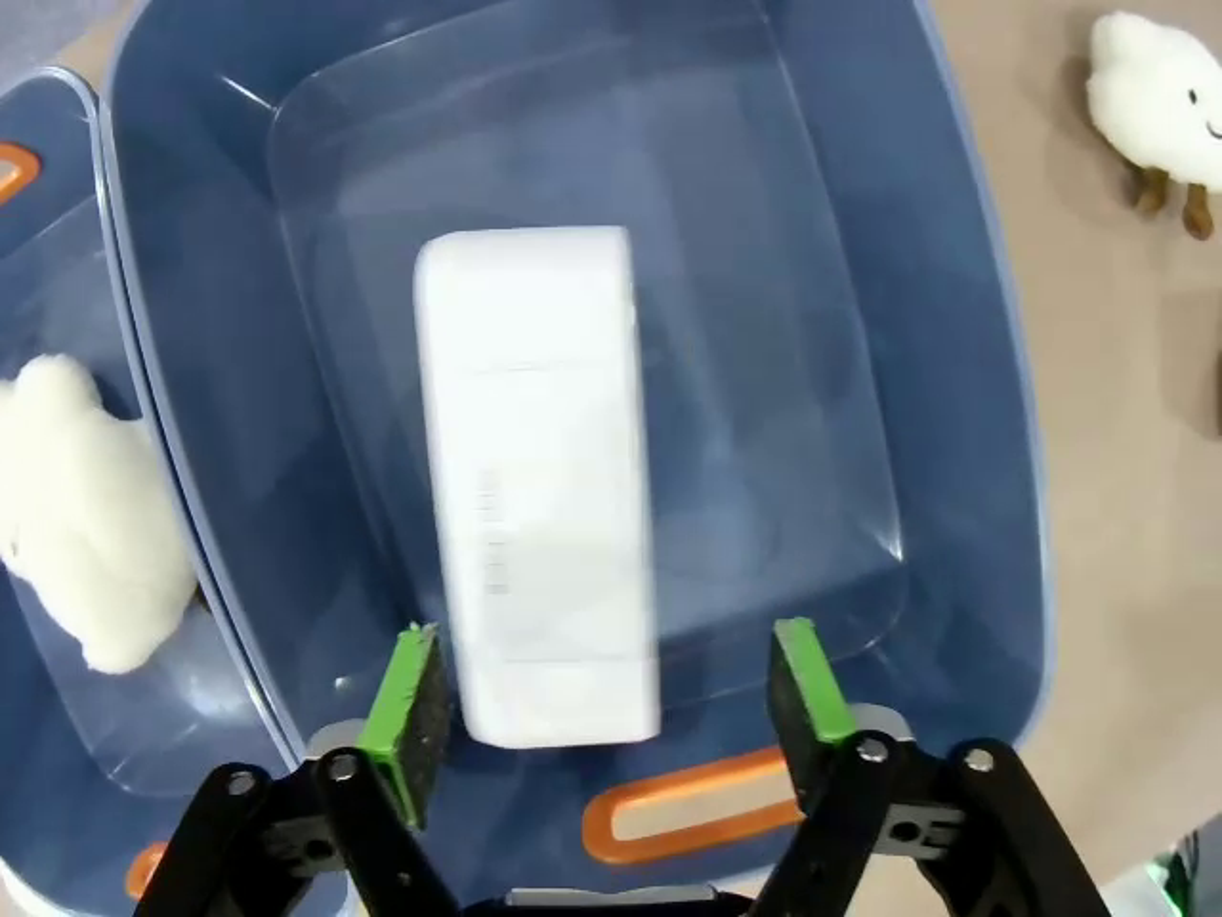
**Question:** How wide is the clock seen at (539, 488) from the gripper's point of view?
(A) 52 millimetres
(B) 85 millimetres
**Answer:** A

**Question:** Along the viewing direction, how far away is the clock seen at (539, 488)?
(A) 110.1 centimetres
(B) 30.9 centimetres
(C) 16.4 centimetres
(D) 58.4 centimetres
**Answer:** C

